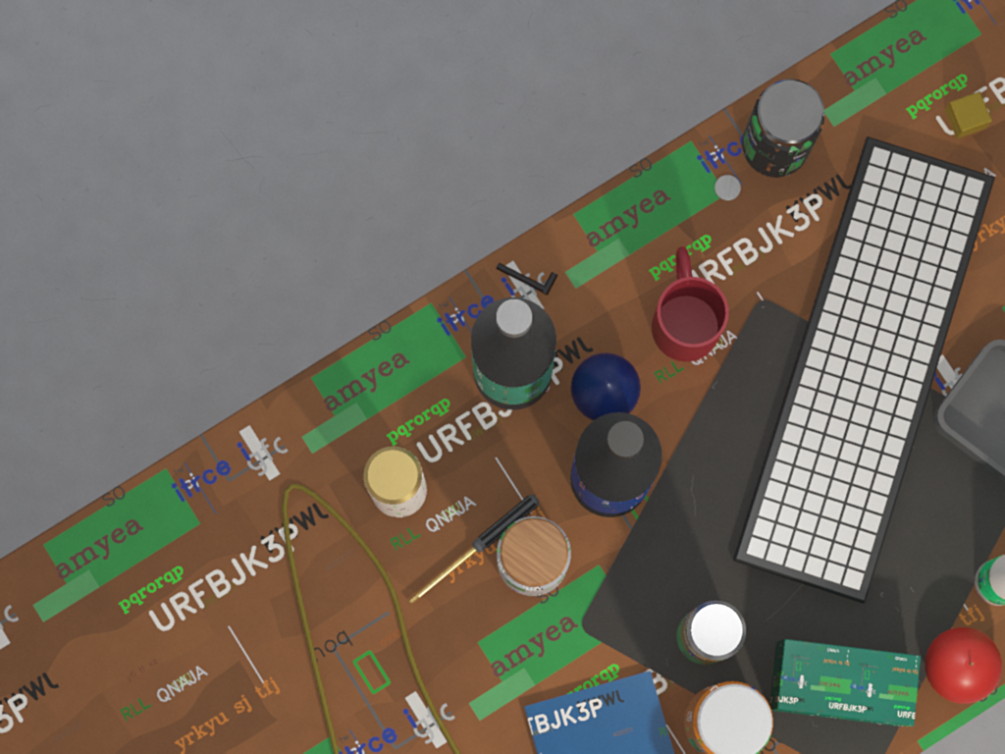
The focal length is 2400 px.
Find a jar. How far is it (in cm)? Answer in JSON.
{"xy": [533, 556], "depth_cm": 217.9}
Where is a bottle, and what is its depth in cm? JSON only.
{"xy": [513, 352], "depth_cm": 208.6}
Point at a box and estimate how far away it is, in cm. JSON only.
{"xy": [845, 682], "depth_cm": 219.9}
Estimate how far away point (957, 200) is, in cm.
232.2
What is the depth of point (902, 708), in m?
2.195
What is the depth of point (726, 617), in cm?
214.5
